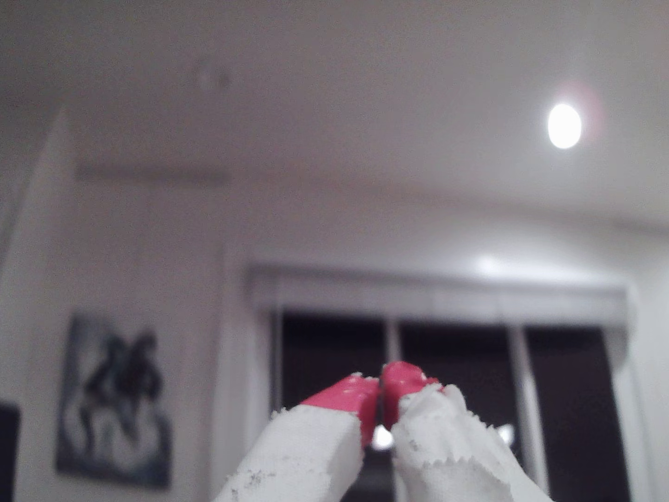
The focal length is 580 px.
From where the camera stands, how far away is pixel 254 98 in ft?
5.54

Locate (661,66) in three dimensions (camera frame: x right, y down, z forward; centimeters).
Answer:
(106.4, -61.0, 147.9)

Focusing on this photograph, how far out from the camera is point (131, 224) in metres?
1.75

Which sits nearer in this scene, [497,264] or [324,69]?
[324,69]

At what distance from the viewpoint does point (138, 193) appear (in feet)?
5.99

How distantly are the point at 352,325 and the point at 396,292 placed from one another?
174mm

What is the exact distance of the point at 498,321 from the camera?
1.72 meters

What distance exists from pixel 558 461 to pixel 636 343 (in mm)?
566

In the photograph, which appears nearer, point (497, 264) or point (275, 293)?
point (275, 293)

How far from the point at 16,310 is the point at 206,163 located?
82.5cm

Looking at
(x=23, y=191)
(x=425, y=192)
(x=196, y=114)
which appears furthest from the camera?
(x=425, y=192)

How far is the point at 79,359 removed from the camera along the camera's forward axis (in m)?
1.46

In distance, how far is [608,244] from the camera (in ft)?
6.45

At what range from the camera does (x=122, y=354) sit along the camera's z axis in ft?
4.87

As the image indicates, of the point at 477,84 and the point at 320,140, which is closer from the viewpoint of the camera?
the point at 477,84

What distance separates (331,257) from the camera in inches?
69.63

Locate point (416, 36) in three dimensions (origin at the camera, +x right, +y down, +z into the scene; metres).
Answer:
(0.231, -0.609, 1.512)

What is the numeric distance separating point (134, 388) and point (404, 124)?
112.2cm

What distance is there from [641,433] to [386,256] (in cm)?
104.7

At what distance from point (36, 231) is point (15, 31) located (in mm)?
672

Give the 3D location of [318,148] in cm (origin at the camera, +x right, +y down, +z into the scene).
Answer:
(-5.1, -32.9, 183.1)

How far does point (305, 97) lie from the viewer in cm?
168.4

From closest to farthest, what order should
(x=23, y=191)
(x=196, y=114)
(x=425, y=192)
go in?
(x=23, y=191) → (x=196, y=114) → (x=425, y=192)
